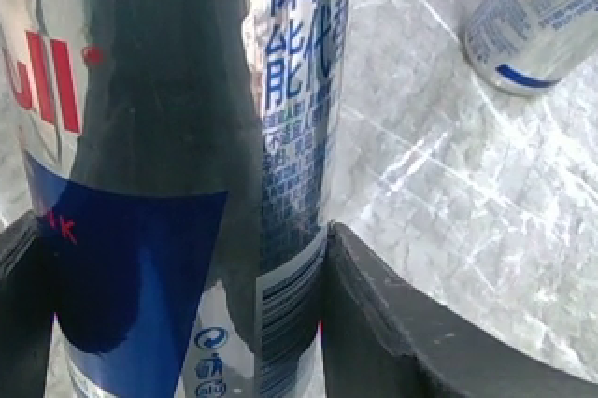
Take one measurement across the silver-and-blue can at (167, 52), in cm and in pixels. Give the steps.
True size ≈ 4.8 cm
Opposite edges: (10, 85), (347, 16)
Apparent size = √((347 − 10)² + (85 − 16)²) = 344 px
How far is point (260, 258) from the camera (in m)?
0.114
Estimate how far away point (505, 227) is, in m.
0.314
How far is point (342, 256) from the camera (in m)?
0.121
